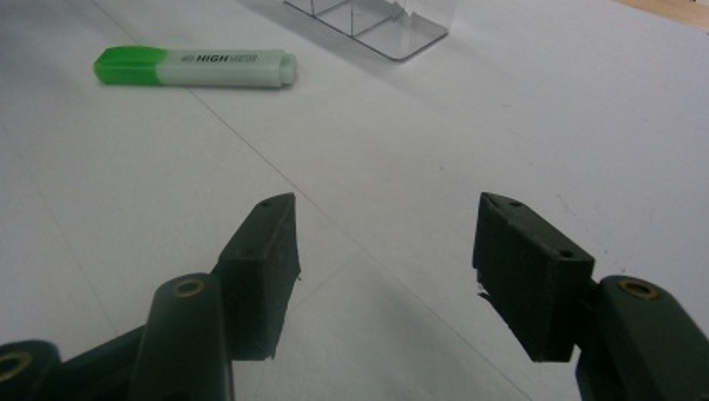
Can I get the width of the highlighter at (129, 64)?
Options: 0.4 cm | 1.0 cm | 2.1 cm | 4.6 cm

2.1 cm

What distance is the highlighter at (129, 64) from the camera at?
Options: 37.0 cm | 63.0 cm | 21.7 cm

21.7 cm

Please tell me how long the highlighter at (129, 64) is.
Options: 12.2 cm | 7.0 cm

12.2 cm

